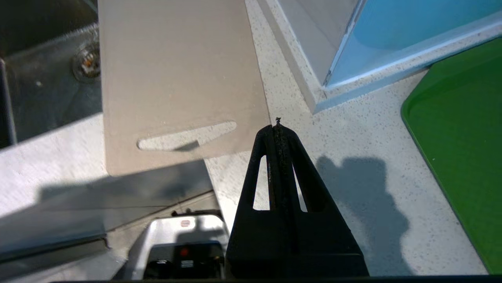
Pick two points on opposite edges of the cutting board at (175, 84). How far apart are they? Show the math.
True span ≈ 25.7 cm
Endpoints: (102, 88), (262, 80)
Apparent span = √((262 - 102)² + (88 - 80)²) = 160 px
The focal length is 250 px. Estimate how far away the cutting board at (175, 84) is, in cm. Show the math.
Depth = focal length × true span / apparent span = 250 × 25.7 / 160 = 40.2 cm
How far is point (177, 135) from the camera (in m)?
0.379
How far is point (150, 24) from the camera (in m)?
0.421
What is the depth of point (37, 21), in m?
0.634
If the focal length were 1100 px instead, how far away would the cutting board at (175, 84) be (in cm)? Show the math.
Depth = focal length × true span / apparent span = 1100 × 25.7 / 160 = 176.7 cm
